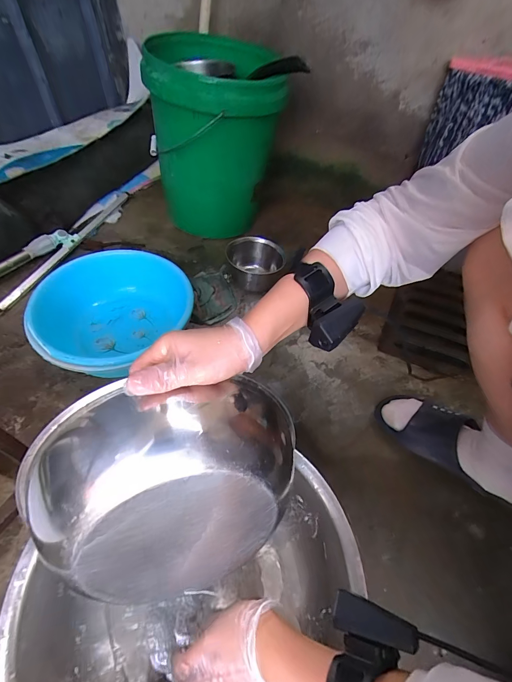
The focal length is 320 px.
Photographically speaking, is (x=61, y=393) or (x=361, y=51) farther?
(x=361, y=51)

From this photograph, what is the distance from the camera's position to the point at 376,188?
3.304ft

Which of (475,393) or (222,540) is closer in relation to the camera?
(222,540)

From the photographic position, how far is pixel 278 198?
3.649ft

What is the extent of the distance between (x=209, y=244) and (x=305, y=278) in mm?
636

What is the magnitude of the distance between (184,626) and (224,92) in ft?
2.90

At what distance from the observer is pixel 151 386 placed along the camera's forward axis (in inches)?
11.21

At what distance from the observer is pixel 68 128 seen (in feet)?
3.15

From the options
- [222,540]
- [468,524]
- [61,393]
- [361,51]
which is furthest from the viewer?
[361,51]

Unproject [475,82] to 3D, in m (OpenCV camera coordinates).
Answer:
(0.485, -0.573, 0.717)

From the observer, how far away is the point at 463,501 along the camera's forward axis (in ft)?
1.79

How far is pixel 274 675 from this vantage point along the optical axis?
28.8 cm

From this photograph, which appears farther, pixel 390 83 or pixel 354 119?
pixel 354 119

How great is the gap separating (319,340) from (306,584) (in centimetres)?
31.9

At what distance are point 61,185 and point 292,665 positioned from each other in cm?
107.6

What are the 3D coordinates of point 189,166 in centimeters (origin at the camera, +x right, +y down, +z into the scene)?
(-16.1, -42.3, 78.7)

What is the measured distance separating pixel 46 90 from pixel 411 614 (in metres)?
1.47

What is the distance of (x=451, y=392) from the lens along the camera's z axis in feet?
2.24

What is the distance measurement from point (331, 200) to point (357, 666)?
1.10 metres

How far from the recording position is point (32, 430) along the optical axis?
1.858 feet

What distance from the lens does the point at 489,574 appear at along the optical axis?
0.48m

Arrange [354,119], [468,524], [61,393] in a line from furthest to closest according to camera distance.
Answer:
[354,119] > [61,393] > [468,524]

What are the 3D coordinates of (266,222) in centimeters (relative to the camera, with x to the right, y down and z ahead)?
(3.4, -38.2, 104.4)
